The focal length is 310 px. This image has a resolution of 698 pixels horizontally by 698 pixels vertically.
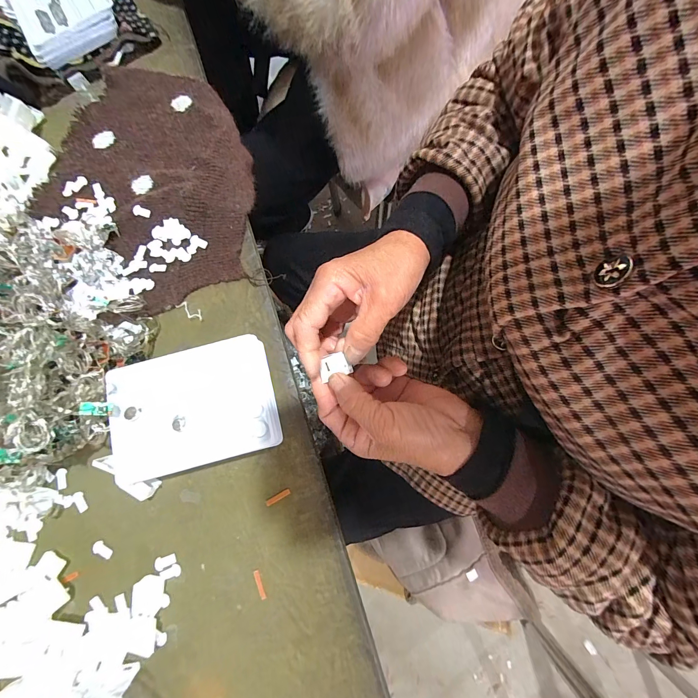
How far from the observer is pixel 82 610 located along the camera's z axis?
258 mm

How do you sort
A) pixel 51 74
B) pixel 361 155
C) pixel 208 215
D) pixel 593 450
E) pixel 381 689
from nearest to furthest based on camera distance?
1. pixel 593 450
2. pixel 381 689
3. pixel 208 215
4. pixel 51 74
5. pixel 361 155

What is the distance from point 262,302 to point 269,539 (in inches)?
8.17

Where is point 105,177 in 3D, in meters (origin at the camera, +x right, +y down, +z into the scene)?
(-0.255, -0.180, 0.331)

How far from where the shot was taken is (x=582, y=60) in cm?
16.7

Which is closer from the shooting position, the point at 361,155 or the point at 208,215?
the point at 208,215

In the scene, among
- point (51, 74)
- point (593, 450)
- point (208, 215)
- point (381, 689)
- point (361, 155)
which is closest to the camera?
point (593, 450)

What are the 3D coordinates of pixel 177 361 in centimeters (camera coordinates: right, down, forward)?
(-14.4, 1.0, 26.4)

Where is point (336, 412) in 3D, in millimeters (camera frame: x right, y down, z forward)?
(-11, 54, 269)

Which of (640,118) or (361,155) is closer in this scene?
(640,118)

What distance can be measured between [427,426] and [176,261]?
0.278 metres

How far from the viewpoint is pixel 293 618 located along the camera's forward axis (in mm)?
252

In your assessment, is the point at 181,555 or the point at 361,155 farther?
the point at 361,155

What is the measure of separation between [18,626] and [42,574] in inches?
1.27

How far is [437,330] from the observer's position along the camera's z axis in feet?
1.137

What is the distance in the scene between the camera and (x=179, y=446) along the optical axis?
253 millimetres

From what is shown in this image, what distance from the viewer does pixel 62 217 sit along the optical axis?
1.066ft

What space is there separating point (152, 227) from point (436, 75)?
436 millimetres

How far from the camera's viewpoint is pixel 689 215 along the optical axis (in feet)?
0.427

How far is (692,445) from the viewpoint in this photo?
153mm

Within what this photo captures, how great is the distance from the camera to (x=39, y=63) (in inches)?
13.33

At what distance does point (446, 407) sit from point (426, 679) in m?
1.010

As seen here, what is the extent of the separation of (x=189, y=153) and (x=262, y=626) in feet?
1.459
